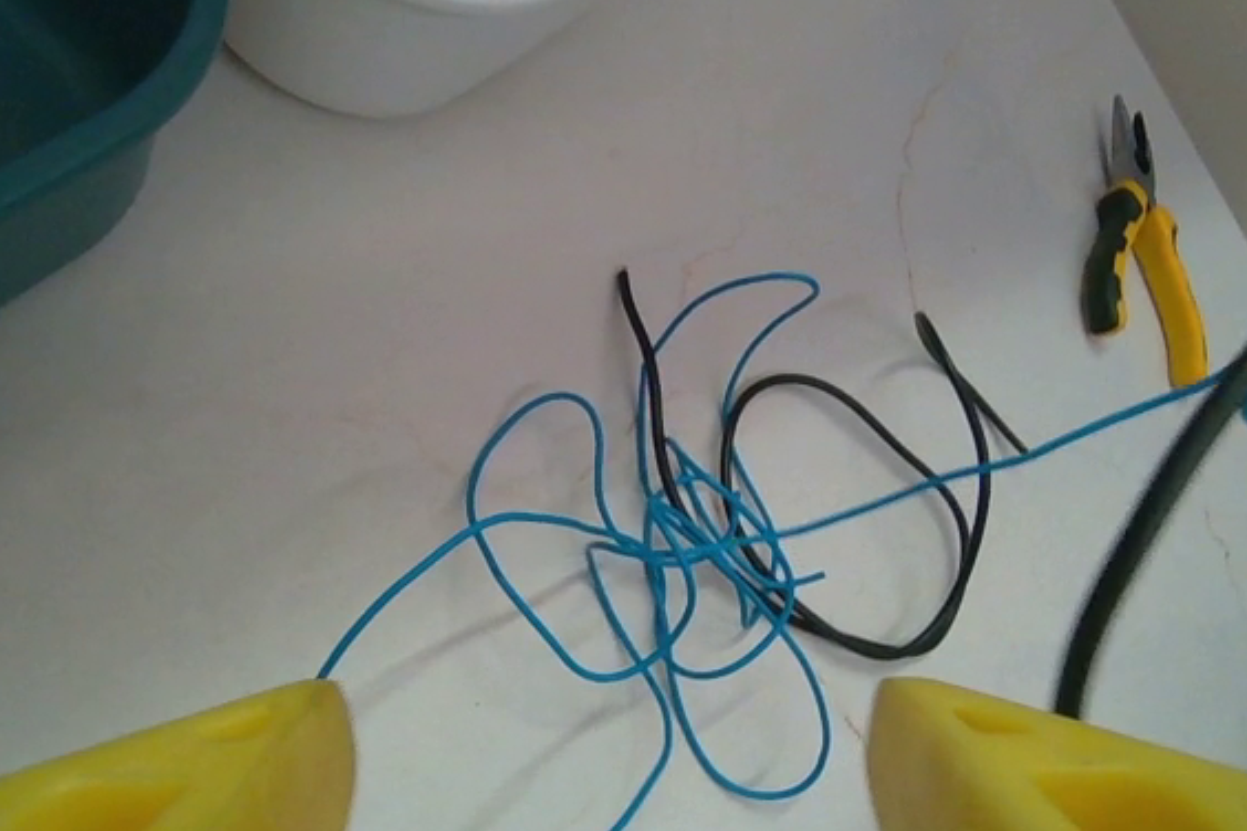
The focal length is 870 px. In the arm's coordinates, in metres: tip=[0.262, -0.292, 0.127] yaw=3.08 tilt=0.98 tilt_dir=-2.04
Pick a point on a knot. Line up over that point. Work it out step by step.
Knot: pixel (701, 553)
Where the gripper would land: (345, 752)
Error right in the image ≈ 0.090 m
Error up in the image ≈ 0.052 m
Image right, in the arm's axes = (cos(yaw), sin(yaw)) = (cos(3.08), sin(3.08)) = (-0.998, 0.062)
Image up, in the arm's axes = (-sin(yaw), cos(yaw)) = (-0.062, -0.998)
Move = error right · image right + error up · image up = 0.090 · (-0.998, 0.062) + 0.052 · (-0.062, -0.998) = (-0.093, -0.046) m
New position = tip + move = (0.262, -0.292) + (-0.093, -0.046) = (0.169, -0.338) m
Distance to move = √((-0.093)² + (-0.046)²) = 0.104 m
Lined up before the move (within 0.02 m)? 0.104 ≥ 0.02, so no
